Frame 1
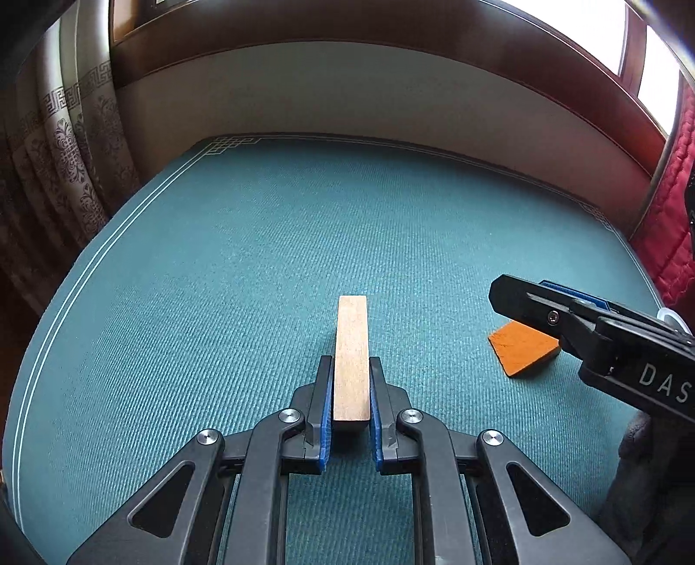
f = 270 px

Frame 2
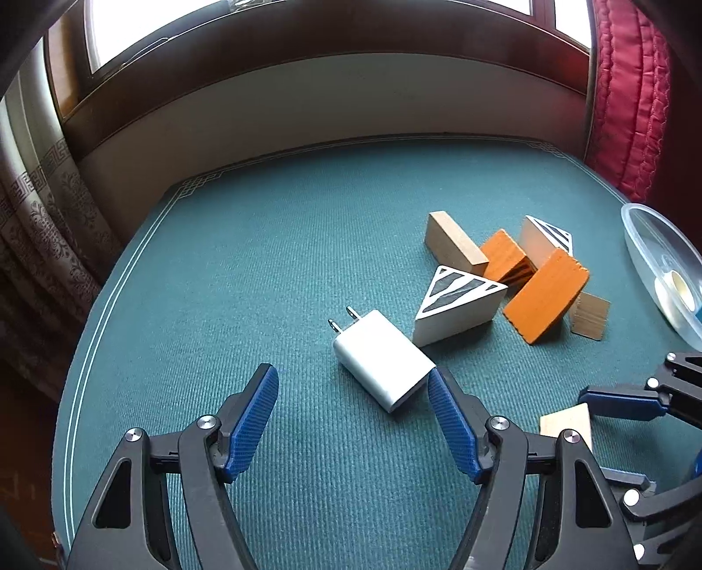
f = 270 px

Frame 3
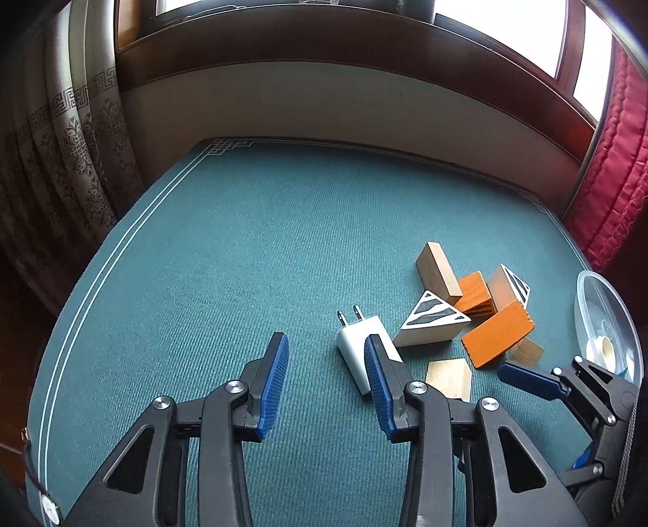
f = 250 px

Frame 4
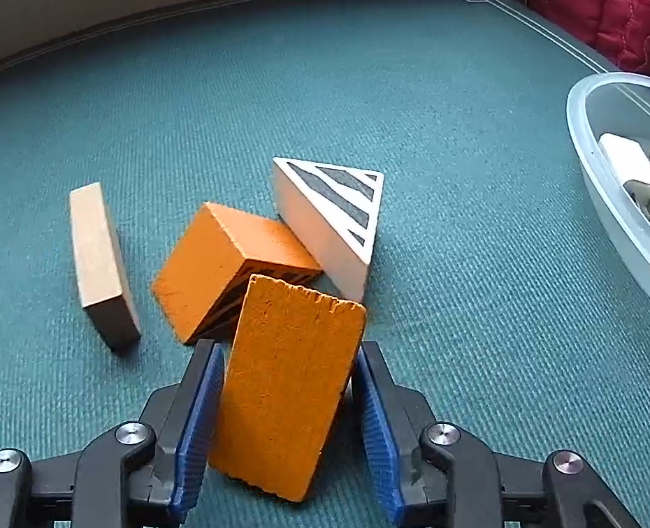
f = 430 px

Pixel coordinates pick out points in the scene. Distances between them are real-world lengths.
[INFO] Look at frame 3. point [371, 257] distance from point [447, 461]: 0.194 metres
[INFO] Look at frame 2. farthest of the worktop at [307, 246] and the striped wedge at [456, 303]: the worktop
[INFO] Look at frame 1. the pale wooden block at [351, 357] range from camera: 0.103 metres
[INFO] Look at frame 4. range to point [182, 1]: 0.352 metres
